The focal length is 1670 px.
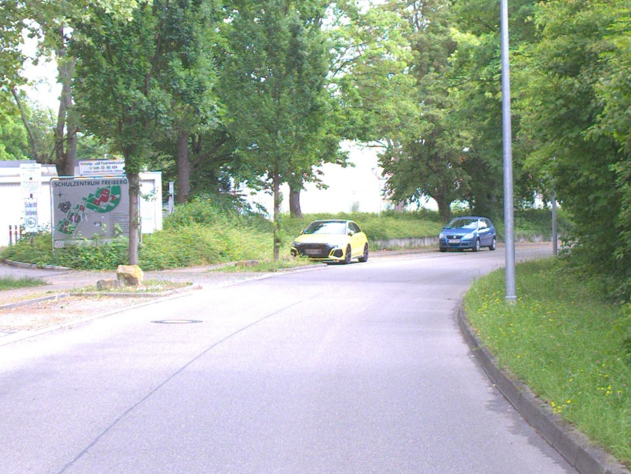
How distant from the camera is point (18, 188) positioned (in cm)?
5935

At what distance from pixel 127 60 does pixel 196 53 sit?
1.47m

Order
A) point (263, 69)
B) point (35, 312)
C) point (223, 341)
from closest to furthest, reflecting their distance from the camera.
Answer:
point (223, 341) < point (35, 312) < point (263, 69)

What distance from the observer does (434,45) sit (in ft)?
262

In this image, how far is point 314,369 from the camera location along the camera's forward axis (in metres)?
17.4

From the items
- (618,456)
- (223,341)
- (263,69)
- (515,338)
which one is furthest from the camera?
(263,69)

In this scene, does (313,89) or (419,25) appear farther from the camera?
(419,25)

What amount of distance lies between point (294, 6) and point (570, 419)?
37.8 meters

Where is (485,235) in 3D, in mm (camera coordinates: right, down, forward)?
(7100, -50, 70229)

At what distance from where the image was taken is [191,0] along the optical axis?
33592 mm

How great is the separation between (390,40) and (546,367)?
5908cm

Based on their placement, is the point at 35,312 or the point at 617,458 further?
the point at 35,312

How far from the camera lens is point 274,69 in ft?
160

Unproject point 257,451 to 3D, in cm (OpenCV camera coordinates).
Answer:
(-39, 144, 1133)

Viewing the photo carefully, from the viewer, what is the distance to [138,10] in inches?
1227

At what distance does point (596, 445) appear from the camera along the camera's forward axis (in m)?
10.6

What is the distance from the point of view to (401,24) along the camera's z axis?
68.2 metres

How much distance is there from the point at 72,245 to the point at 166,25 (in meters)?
15.9

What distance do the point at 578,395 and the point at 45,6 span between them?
22.6 metres

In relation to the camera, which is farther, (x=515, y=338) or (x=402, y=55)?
(x=402, y=55)

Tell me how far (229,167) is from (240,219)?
12.4m

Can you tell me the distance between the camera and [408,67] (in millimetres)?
71294

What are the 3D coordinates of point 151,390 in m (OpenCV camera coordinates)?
(-1.50, 1.39, 15.28)
